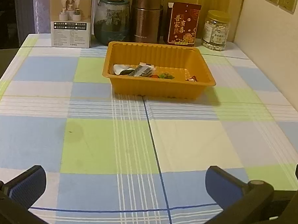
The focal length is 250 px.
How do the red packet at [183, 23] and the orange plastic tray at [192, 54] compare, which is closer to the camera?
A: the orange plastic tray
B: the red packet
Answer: A
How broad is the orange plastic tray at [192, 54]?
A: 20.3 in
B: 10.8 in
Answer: B
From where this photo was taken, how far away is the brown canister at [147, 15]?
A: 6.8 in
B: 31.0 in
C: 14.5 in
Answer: B
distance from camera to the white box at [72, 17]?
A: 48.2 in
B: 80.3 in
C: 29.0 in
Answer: C
